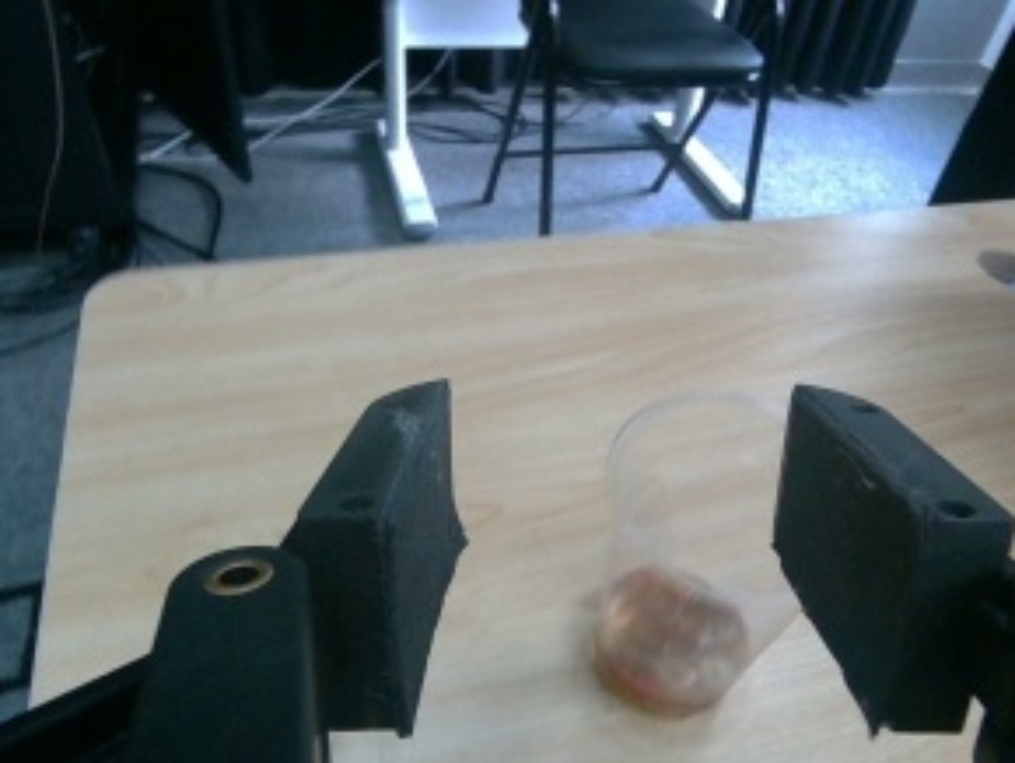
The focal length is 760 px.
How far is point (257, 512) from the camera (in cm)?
29.5
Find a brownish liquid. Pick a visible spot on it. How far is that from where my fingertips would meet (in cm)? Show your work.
Where the fingertips would meet: at (614, 471), depth ≈ 11.4 cm
Brownish liquid: at (670, 645), depth ≈ 22.3 cm
Forward = object depth - fingertip depth = 22.3 - 11.4 = 10.9 cm
Right of the fingertips ≈ 2.6 cm
Down from the fingertips ≈ 5.8 cm
Straight-line distance = sqrt(forward^2 + right^2 + down^2) = sqrt(10.9^2 + 2.6^2 + 5.8^2) = 12.6 cm
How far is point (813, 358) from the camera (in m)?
0.404
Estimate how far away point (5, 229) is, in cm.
127.5
